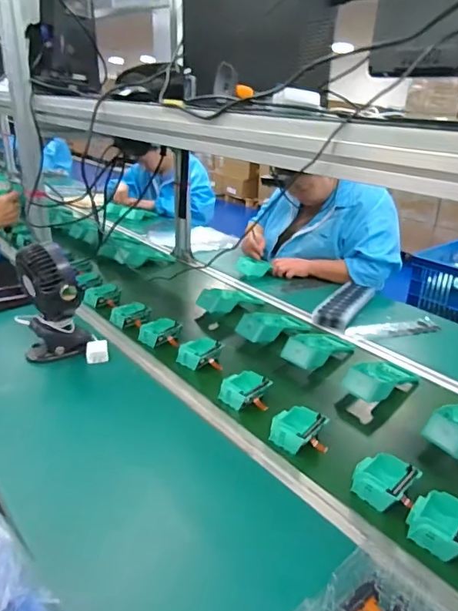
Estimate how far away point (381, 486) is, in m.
0.635
